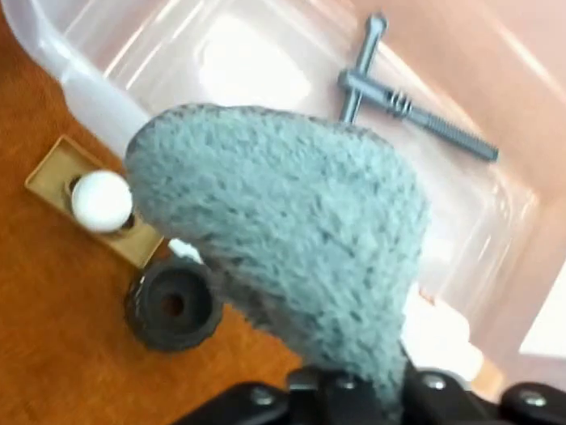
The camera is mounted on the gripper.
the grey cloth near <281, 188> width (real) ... 7.2cm.
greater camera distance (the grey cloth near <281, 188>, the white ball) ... The white ball.
